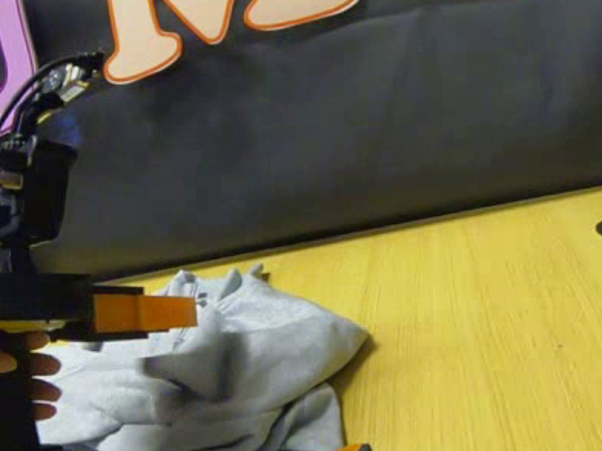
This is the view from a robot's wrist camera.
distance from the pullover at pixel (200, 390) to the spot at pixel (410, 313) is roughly 236 millimetres
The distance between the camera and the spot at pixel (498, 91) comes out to 600 millimetres.
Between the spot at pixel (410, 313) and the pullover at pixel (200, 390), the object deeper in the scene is the spot at pixel (410, 313).
